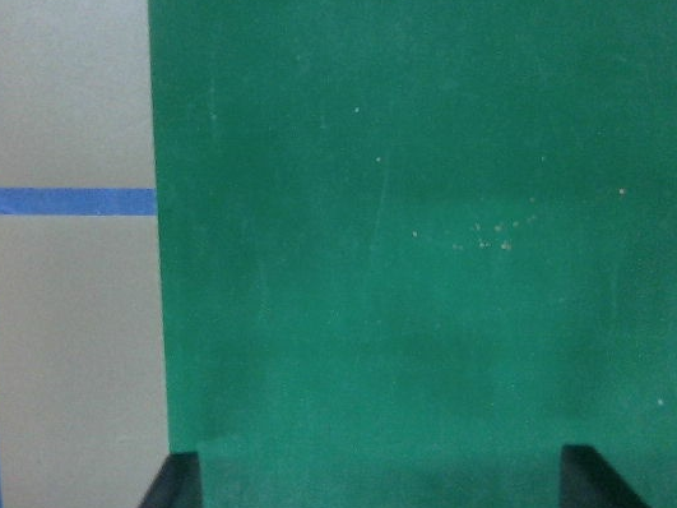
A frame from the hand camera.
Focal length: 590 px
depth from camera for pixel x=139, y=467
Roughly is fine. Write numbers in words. Twenty-three centimetres.
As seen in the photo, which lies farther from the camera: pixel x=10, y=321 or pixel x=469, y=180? Pixel x=10, y=321.
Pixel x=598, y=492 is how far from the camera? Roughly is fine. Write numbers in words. Twelve centimetres.
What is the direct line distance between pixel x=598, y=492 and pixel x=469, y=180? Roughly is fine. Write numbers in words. Eight centimetres.
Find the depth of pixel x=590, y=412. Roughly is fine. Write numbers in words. Sixteen centimetres.
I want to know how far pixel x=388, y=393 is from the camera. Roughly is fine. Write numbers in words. Sixteen centimetres.
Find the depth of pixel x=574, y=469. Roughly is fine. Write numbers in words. Fourteen centimetres.
